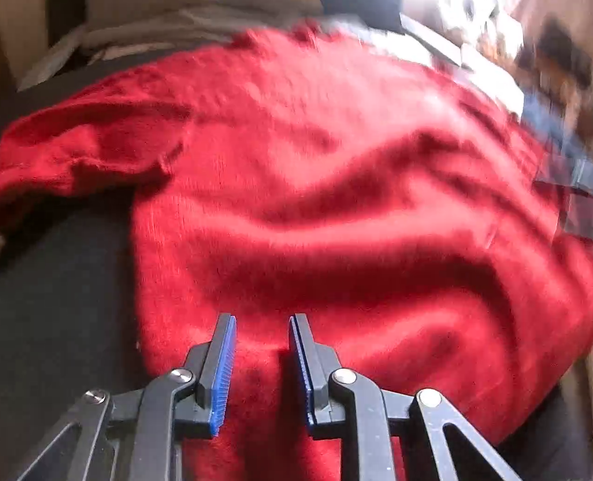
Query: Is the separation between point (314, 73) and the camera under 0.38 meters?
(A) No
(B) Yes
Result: (B)
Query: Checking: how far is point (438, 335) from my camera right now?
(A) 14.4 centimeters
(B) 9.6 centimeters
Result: (A)
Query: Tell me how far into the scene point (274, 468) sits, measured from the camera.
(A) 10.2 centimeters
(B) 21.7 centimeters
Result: (A)
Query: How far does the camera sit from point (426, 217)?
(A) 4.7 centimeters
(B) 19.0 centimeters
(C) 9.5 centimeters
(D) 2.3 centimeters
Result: (B)
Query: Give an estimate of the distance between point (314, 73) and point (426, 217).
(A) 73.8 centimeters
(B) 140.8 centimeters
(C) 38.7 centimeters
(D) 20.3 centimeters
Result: (D)
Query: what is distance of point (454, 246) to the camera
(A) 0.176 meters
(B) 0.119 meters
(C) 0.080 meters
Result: (A)
